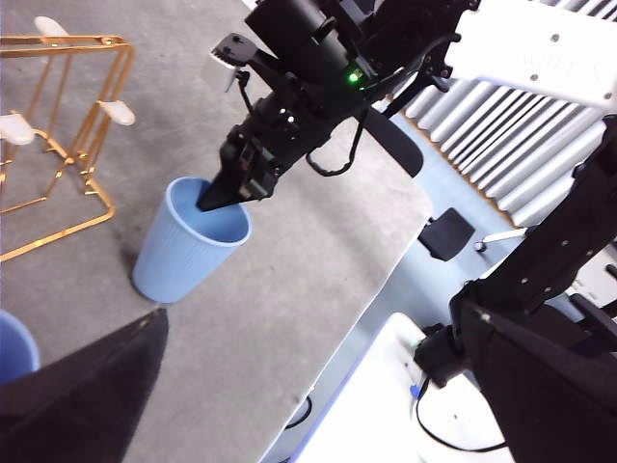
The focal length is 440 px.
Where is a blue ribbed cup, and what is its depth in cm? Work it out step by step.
Location: (189, 241)
Endpoints: (150, 228), (224, 259)
Apparent span = √((224 - 150)² + (259 - 228)²) = 80 px
True span ≈ 6.8 cm
Depth = focal length · true span / apparent span = 440 · 6.8 / 80 = 37.4 cm
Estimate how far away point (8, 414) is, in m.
0.074
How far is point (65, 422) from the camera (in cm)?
8.6
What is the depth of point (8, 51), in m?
0.280
